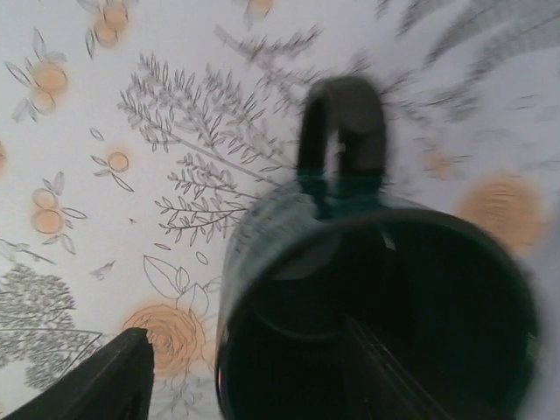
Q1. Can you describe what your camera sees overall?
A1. A dark green mug is seen from above and close up, with its handle pointing toward the top of the view. It stands on a white surface patterned with grey leafy sprigs and orange round shapes. Dark, blurry gripper fingers show at the bottom edge.

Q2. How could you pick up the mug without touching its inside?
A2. Grip it by the handle and keep it upright as you lift.

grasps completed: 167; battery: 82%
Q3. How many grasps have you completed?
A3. 167 grasps

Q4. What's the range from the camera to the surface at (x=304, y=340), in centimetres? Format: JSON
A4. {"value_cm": 16.8}

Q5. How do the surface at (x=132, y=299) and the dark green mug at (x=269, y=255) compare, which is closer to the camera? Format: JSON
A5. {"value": "dark green mug at (x=269, y=255)"}

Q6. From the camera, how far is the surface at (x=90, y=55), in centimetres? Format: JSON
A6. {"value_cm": 14.7}

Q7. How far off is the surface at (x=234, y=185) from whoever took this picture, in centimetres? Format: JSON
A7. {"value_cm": 16.8}

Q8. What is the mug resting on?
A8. The mug is on a white surface printed with leaves, sprigs and orange circles.

